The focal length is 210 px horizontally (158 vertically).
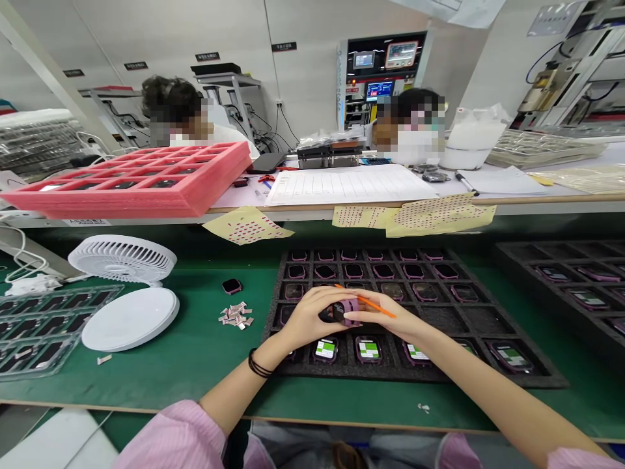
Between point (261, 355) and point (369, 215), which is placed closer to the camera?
point (261, 355)

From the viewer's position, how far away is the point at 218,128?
3.359 feet

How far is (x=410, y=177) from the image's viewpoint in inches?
17.40

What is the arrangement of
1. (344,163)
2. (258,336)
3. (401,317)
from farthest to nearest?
(344,163) → (258,336) → (401,317)

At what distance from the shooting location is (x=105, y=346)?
0.365 meters

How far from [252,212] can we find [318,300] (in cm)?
23.8

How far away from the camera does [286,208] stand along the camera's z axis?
381 mm

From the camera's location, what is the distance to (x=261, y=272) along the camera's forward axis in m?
0.535

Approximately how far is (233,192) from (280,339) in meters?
0.379

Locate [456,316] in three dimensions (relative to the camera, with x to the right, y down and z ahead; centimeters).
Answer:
(26.5, 20.2, 39.2)

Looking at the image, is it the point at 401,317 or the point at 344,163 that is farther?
the point at 344,163

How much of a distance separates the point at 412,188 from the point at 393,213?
72 millimetres

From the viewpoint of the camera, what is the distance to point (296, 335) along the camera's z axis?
0.300 meters

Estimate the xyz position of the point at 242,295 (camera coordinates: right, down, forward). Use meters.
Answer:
(-0.163, 0.188, 0.476)

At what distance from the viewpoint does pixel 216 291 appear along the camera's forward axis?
0.487 m

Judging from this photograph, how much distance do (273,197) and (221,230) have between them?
0.156 m

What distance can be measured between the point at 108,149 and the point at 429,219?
0.903 meters

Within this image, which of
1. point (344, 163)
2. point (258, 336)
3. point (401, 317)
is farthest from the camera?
point (344, 163)

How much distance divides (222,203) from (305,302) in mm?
291

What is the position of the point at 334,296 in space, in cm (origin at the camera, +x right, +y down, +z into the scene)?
(3.4, 12.6, 32.0)

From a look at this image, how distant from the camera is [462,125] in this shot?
0.435 metres

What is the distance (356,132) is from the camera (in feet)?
1.631
